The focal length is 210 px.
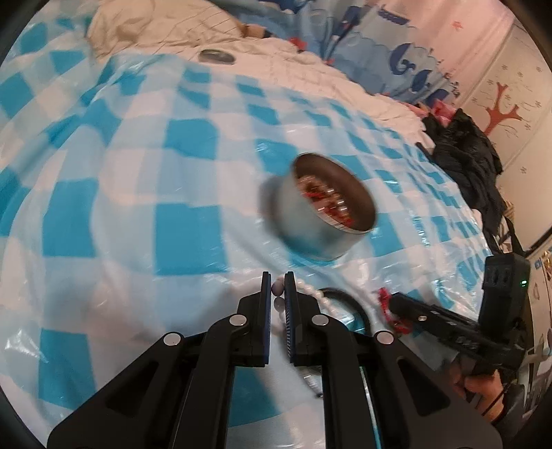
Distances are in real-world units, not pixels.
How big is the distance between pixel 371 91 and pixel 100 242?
3.676 ft

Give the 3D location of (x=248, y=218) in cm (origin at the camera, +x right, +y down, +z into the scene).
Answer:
(-2.2, -0.6, 18.1)

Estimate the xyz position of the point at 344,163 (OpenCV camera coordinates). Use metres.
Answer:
(0.104, -0.091, 0.295)

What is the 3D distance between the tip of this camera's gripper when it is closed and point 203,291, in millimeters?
50

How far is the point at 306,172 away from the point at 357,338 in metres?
0.180

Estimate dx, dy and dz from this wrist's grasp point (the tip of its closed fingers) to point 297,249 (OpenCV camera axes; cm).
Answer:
(2.1, -1.3, 5.7)

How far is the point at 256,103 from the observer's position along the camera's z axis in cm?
31.6

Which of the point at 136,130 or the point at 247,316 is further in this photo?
the point at 136,130

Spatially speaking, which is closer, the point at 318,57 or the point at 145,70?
the point at 145,70

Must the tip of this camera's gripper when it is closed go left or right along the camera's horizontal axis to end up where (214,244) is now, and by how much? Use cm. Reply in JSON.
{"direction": "left", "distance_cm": 4.4}

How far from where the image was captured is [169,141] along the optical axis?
175 millimetres

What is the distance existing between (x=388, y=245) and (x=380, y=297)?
0.227 ft

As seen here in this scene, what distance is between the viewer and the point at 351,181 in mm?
223

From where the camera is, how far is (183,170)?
0.170 m

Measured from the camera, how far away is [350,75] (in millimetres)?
778

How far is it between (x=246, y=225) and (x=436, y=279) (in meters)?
0.267

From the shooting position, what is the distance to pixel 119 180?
137mm

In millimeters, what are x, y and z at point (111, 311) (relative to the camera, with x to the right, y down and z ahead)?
(-101, 53, 95)

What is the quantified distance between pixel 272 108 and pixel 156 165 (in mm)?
245

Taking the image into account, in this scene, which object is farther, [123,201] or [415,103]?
[415,103]

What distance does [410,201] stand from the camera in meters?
0.317

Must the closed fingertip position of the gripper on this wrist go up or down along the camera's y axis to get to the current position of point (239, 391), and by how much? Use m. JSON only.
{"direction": "down", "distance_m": 0.066}

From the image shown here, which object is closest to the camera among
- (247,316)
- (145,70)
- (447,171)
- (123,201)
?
(247,316)

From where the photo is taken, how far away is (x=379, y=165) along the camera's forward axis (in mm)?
365

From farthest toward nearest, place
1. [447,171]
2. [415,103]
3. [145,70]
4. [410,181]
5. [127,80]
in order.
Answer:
[415,103] → [447,171] → [410,181] → [145,70] → [127,80]

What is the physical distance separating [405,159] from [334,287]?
455 millimetres

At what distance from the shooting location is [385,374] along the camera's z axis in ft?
0.151
